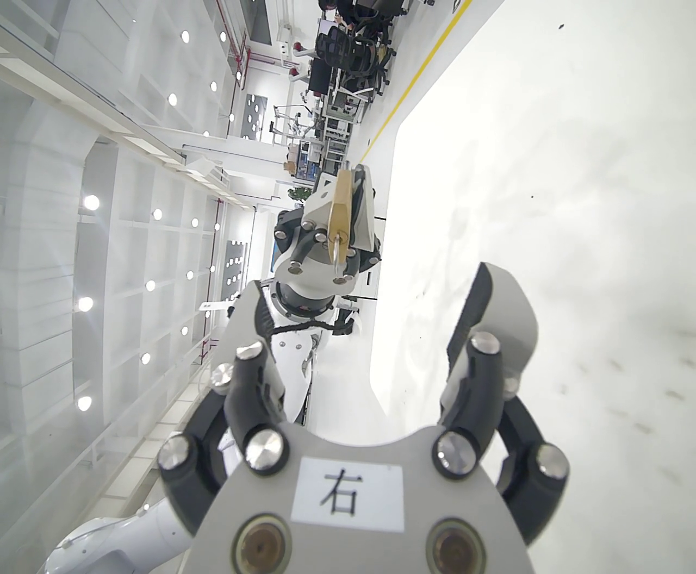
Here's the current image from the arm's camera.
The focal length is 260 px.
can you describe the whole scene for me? it's a bright indoor workspace seen sideways, with a bright white surface on the right and a white ceiling with rows of round lights on the left. another robot arm is in the middle with a tan object at its gripper. farther back there are chairs, desks and equipment near a yellow floor line.
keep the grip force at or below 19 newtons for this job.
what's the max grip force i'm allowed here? 19 newtons
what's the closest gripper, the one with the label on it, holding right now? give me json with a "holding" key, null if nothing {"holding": null}
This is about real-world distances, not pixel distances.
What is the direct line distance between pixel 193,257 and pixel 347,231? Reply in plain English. About 22.2 feet.
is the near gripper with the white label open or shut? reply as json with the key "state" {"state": "open"}
